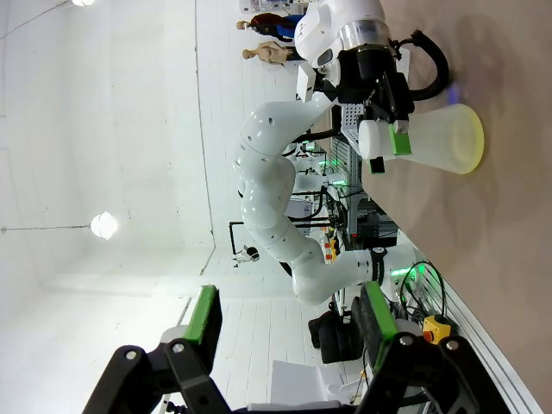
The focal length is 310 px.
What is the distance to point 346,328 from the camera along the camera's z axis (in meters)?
2.730

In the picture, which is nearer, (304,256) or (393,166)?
(393,166)

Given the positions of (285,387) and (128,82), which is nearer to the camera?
(285,387)

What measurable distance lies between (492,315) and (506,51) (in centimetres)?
34.6

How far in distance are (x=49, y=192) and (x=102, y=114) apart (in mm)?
1491

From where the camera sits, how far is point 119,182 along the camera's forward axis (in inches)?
181.36

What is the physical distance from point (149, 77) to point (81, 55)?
1.312m

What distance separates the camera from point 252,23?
11.921 feet

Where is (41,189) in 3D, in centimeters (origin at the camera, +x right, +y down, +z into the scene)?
(-355.8, -31.6, 370.7)

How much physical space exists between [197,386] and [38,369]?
11.791ft

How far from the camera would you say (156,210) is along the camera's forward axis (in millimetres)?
4842

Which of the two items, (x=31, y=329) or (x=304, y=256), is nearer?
(x=304, y=256)

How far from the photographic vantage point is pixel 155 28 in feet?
12.953

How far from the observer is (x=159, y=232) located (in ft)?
16.213

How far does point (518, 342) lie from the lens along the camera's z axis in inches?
10.78

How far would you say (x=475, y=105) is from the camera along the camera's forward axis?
0.368 metres

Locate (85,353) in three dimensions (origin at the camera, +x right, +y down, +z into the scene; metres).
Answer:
(-2.040, 1.508, 2.596)
